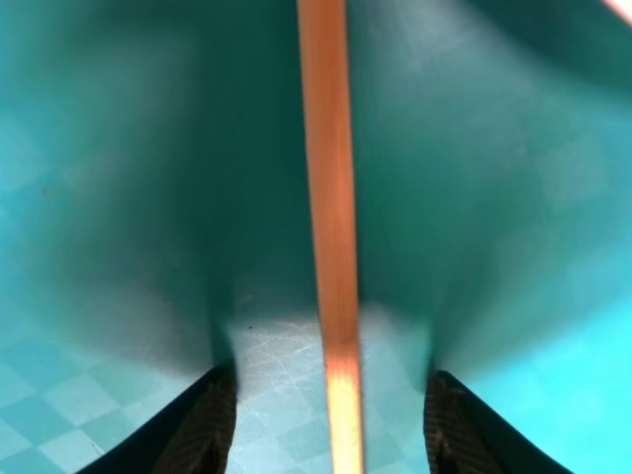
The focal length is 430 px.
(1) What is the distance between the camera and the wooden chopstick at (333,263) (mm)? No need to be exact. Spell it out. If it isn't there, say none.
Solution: Eighty millimetres.
